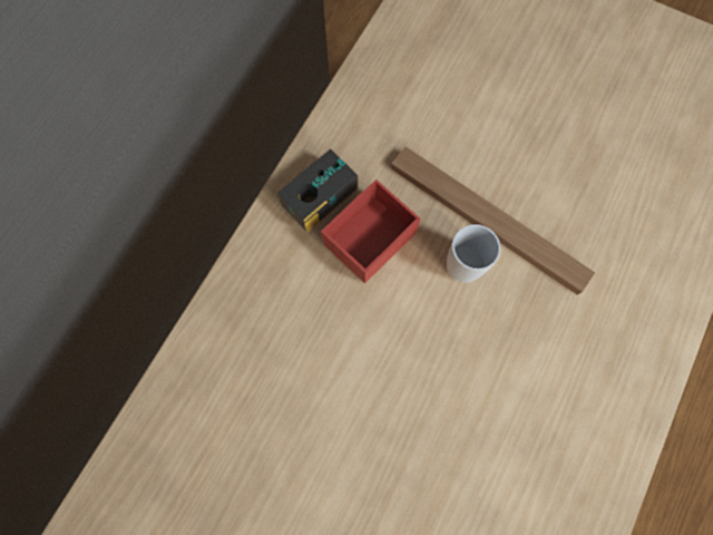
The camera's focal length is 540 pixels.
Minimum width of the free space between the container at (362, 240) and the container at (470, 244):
4.7 cm
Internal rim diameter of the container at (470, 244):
5.1 cm
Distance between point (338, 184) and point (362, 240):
7.6 cm
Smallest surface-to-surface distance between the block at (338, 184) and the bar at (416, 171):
5.1 cm
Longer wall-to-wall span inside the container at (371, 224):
8.8 cm
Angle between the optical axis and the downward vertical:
16°
